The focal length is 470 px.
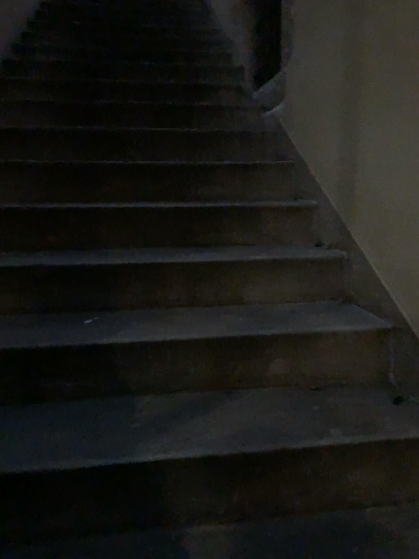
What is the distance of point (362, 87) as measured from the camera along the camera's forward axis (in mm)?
1577

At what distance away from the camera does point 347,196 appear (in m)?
1.75

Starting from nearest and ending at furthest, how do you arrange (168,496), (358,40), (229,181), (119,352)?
(168,496), (119,352), (358,40), (229,181)

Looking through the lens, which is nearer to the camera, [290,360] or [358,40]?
[290,360]

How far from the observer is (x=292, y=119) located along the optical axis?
7.69 feet

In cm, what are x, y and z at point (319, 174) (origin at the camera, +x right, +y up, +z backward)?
(48, 46, -203)

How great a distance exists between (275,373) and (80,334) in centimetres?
60

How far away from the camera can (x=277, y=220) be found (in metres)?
2.03

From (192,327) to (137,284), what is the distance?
30cm

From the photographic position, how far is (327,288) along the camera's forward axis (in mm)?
1742

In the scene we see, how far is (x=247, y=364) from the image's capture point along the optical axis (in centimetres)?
141

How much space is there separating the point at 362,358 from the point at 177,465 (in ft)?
2.29

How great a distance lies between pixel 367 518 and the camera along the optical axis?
112 centimetres

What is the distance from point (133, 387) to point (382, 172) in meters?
1.02

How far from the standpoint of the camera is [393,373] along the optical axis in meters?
1.45

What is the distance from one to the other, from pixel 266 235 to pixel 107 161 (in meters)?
0.89

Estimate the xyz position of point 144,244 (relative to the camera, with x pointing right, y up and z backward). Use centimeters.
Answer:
(-27, 14, -191)

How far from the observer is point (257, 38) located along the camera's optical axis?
3241 millimetres

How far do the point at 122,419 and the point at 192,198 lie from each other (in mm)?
1153

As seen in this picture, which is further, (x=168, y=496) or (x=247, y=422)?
(x=247, y=422)

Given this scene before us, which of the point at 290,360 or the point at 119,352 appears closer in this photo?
the point at 119,352

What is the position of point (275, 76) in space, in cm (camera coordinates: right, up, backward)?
(38, 117, -267)

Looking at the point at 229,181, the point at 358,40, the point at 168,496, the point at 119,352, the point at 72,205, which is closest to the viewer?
the point at 168,496
